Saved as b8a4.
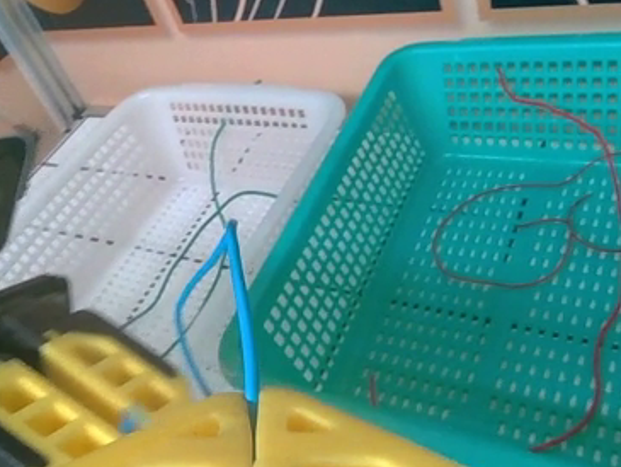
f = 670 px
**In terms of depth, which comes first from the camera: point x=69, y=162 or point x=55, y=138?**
point x=69, y=162

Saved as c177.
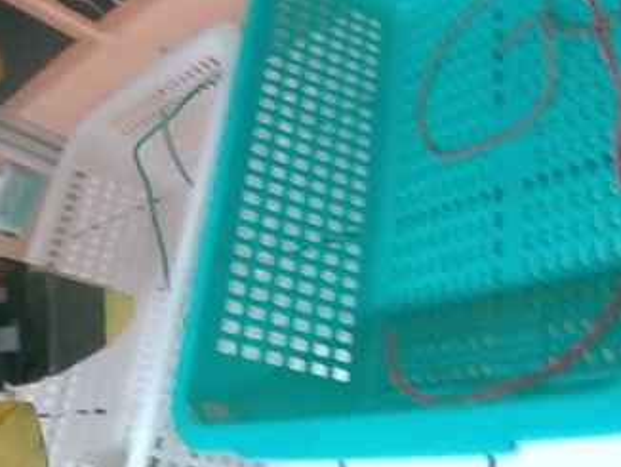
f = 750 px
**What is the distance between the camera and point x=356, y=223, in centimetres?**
45.8 centimetres

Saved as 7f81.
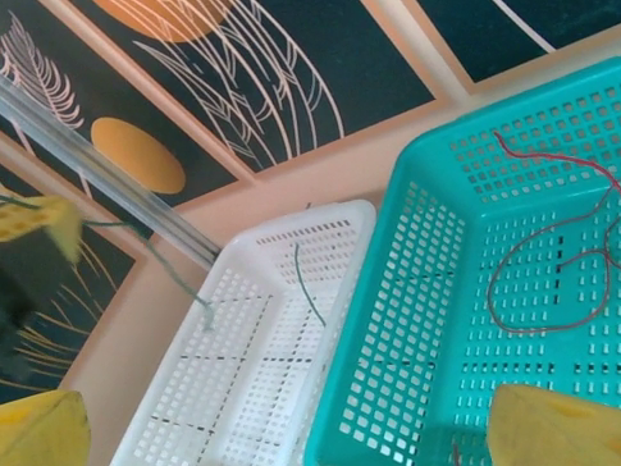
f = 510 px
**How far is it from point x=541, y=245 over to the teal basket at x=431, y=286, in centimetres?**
10.4 centimetres

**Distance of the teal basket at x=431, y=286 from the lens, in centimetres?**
47.7 centimetres

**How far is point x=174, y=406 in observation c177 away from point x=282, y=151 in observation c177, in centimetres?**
15.8 centimetres

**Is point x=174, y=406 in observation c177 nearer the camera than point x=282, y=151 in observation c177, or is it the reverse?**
point x=174, y=406 in observation c177

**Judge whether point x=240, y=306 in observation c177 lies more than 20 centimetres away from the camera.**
yes

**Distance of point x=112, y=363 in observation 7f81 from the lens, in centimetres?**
83.4 centimetres

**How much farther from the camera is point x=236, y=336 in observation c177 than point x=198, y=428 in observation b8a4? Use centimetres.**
31.7 centimetres

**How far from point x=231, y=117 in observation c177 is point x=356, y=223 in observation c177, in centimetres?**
9.9 centimetres

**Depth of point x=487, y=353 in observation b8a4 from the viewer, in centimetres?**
48.4 centimetres

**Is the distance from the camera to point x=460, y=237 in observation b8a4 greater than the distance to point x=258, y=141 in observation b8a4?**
no

